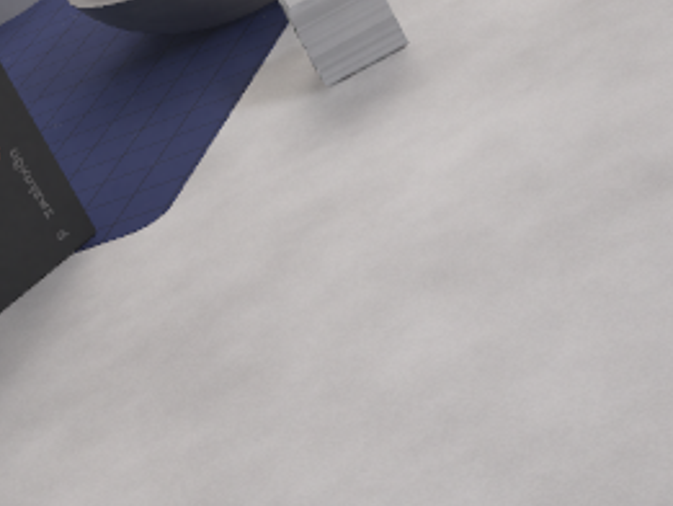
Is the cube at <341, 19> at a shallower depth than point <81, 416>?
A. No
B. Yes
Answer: A.
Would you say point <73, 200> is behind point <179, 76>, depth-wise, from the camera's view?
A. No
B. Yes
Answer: A.
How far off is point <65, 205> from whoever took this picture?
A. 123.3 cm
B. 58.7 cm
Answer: B.
